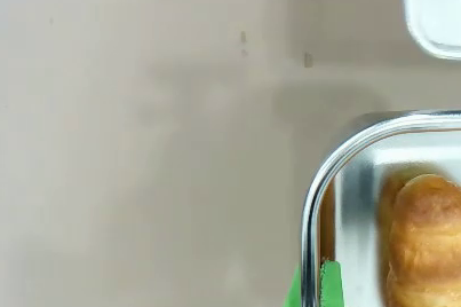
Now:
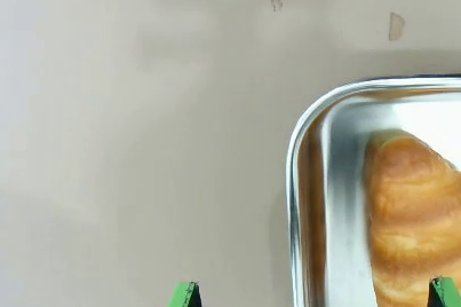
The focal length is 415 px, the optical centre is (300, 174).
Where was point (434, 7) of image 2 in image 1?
[327, 47]
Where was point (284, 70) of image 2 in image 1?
[251, 88]
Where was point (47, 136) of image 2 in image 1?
[110, 137]
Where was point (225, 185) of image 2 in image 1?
[222, 155]
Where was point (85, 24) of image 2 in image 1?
[137, 68]
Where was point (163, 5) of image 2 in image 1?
[183, 57]
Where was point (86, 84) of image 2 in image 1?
[138, 103]
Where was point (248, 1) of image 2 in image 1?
[230, 53]
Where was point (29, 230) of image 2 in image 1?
[89, 203]
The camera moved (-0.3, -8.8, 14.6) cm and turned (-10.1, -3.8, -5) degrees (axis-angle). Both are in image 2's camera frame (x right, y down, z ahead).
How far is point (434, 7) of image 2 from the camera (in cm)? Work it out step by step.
Same point in image 1: (327, 47)
Lens distortion: too large to triangulate
Estimated depth ≈ 17.0 cm
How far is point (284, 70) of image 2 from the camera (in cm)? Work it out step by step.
Same point in image 1: (251, 88)
Lens distortion: small
With the camera's turn undone = (251, 88) rotated by (10.1, 3.8, 5) degrees = (288, 6)
Shift in y = 6 − 70 = -64 px
Pixels from centre = 6 − 174 = -168 px
Depth = (focal length × move down − pixels from centre × move ahead) ÷ shift = (415 × (-8.8) − (-168) × 14.6) ÷ (-64) = (-3652 − (-2452.8)) ÷ (-64) = -1199.2 ÷ (-64) = 18.7 cm
